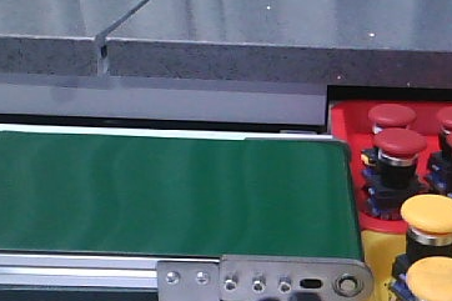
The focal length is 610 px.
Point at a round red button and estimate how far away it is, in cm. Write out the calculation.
Location: (400, 143)
Endpoints: (374, 139), (424, 147)
Apparent size = √((424 − 374)² + (147 − 139)²) = 51 px
True size ≈ 3.5 cm
Distance from the camera = focal length × true size ÷ apparent size = 610 × 3.5 ÷ 51 = 41.9 cm
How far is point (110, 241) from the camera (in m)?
0.334
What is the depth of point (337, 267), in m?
0.322
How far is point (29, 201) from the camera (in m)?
0.369
